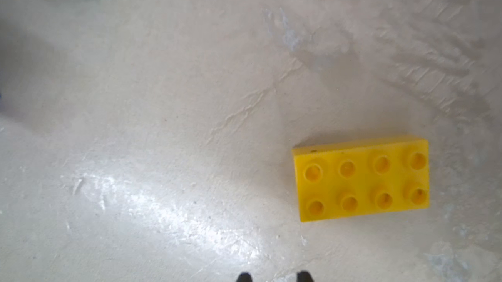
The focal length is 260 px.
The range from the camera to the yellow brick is 125 mm.
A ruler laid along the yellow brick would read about 63 mm.
